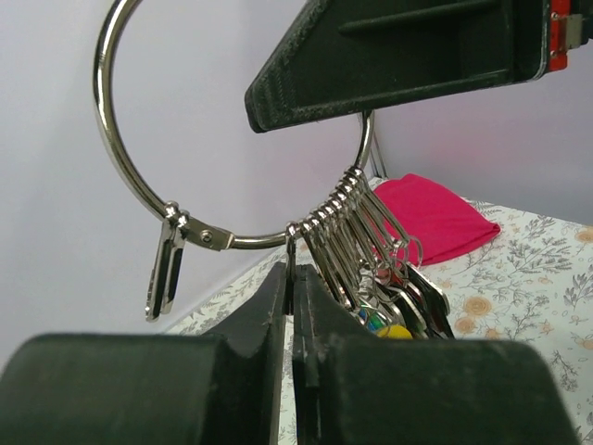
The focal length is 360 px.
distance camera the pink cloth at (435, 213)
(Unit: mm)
It's roughly 742 mm from the lens.
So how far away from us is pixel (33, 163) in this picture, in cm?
Somewhere near 60.0 cm.
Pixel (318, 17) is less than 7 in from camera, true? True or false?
true
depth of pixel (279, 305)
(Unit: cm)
It's 9.7 cm away.
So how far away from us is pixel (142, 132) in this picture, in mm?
About 677 mm.
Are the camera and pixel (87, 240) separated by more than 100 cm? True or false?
false
